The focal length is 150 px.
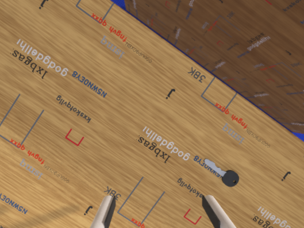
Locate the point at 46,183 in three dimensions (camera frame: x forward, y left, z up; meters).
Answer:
(0.186, 0.132, -0.088)

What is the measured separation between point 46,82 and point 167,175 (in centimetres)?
18.5

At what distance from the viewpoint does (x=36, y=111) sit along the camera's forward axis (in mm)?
181

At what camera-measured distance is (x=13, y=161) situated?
0.601 ft

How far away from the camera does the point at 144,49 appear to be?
18.3 cm

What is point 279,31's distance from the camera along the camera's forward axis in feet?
1.489

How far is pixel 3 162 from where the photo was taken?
0.599ft

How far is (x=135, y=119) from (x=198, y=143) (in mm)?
83

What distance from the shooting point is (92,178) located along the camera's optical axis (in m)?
0.188

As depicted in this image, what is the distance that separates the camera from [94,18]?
17.9 cm

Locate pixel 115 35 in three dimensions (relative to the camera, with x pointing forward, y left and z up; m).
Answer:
(0.181, 0.043, 0.092)

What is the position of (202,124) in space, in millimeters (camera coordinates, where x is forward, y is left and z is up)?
(190, -62, -14)

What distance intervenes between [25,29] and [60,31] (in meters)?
0.041

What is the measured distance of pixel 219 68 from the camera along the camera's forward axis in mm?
836

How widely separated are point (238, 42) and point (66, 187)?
0.687 m

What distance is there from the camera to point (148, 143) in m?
0.188

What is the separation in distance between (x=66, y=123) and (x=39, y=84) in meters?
0.056
